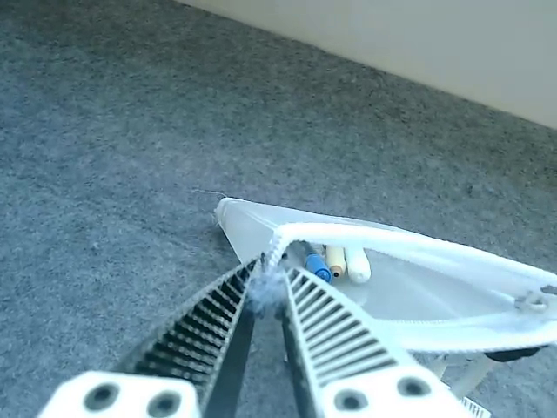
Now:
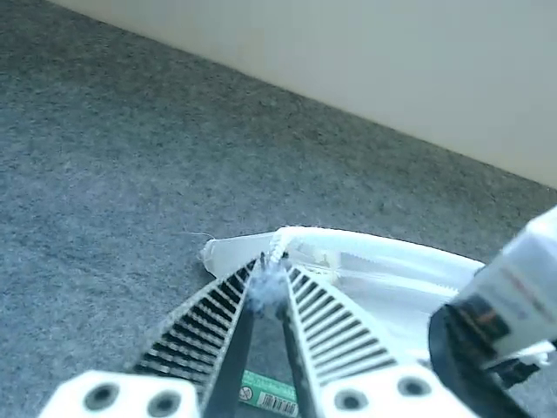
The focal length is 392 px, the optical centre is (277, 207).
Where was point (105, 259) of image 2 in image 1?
[194, 234]
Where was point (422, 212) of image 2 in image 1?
[516, 196]
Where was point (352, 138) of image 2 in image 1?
[438, 116]
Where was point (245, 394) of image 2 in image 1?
hidden
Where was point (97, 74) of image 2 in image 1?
[184, 56]
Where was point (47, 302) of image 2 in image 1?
[144, 271]
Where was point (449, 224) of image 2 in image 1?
[547, 209]
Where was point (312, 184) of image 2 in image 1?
[394, 164]
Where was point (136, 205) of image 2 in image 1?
[220, 184]
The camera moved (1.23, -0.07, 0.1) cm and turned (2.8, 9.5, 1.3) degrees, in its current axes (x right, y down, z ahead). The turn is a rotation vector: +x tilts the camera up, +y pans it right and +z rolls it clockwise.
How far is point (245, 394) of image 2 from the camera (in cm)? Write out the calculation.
In image 1: hidden, so can't triangulate
Depth ≈ 26.1 cm
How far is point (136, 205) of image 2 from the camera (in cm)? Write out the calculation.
In image 1: (220, 184)
Lens distortion: small
Corrected for the turn = (220, 184) rotated by (-2.8, -9.5, -1.3) degrees = (151, 205)
Parallax in x = 151 - 136 = 15 px
Pixels from centre = 151 - 277 = -126 px
Depth = (focal length * move right - pixels from centre * move ahead) / parallax = (392 * 1.23 - (-126) * 0.1) / 15 = (482.16 - (-12.6)) / 15 = 494.76 / 15 = 33.0 cm
